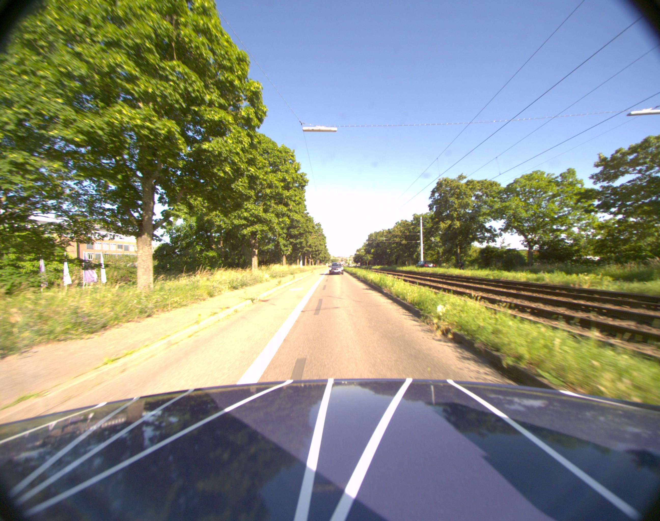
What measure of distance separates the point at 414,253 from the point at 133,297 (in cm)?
5166

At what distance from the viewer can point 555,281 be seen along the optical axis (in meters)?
10.8

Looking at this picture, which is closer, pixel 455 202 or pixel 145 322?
pixel 145 322

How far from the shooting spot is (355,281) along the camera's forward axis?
1893cm

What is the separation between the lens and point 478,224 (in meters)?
29.2

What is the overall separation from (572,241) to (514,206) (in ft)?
48.3

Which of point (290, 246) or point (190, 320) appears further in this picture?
point (290, 246)

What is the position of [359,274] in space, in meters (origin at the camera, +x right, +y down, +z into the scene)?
(2.62, 1.03, 21.86)

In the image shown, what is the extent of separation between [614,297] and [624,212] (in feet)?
63.8

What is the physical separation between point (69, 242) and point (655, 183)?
122 feet

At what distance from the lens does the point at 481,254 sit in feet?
122

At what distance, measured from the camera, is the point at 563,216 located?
82.4 ft

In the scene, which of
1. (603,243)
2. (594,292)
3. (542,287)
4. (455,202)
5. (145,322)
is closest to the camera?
(145,322)

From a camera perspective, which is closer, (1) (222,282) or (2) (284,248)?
(1) (222,282)

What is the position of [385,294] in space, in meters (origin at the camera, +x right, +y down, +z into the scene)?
(2.37, 1.36, 10.06)

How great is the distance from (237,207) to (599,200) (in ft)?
95.6

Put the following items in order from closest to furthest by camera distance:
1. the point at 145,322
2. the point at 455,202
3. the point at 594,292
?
the point at 145,322
the point at 594,292
the point at 455,202

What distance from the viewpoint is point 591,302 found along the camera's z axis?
6883 mm

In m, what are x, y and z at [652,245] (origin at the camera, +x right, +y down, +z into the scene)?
(27.00, -1.52, 19.49)

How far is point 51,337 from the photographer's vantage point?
14.1 ft

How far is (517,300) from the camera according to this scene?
768 centimetres

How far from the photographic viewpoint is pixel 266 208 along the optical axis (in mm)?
17025

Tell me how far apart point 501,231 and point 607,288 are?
2768 centimetres
